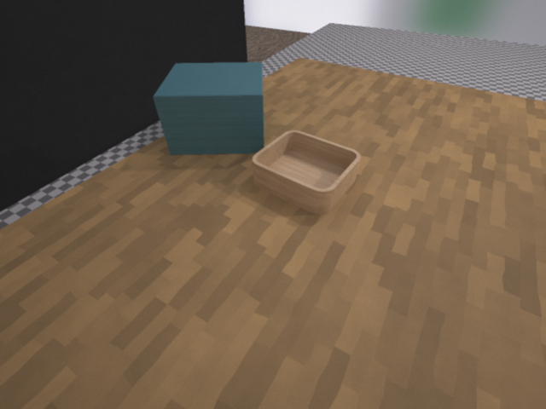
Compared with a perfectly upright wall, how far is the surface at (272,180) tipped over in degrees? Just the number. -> 0
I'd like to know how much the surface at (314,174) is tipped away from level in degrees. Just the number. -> 0
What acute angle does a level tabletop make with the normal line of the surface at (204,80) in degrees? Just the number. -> 90
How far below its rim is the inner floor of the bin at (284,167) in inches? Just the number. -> 0.9
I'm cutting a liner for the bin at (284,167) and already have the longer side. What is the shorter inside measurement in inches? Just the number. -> 2.7
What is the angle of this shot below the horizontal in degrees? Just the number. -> 43
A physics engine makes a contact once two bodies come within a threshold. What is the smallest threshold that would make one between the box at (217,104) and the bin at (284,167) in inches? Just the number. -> 0.7
